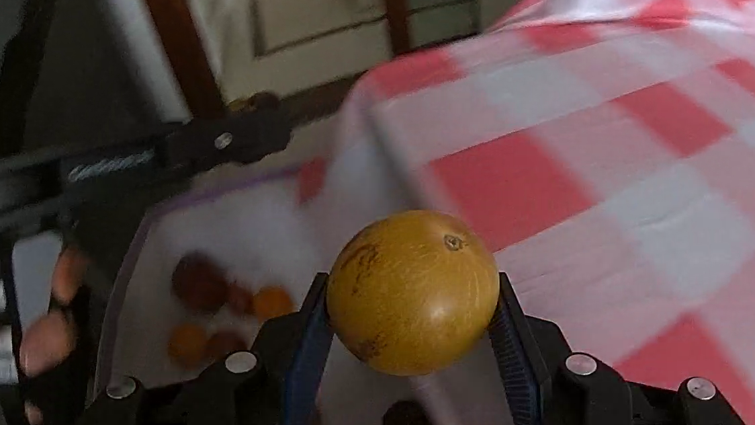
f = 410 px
Operator: i need the depth for the yellow-orange round fruit at (414, 287)
I need it in cm. A rough figure will do. Reply in plain English.
Robot: Estimated at 9 cm.
Operator: Compared to 2 cm, is the yellow-orange round fruit at (414, 287) wider?
Robot: Yes
